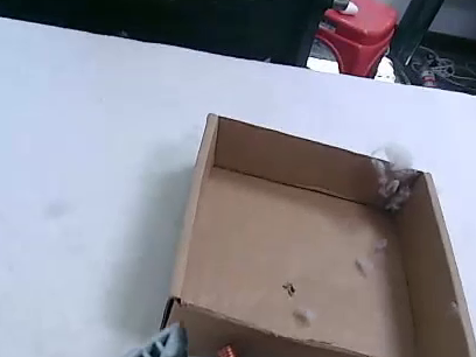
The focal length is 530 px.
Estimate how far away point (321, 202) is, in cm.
39.1
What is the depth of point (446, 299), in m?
0.300
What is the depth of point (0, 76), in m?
0.411
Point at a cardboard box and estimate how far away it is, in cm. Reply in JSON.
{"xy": [331, 289], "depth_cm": 33.2}
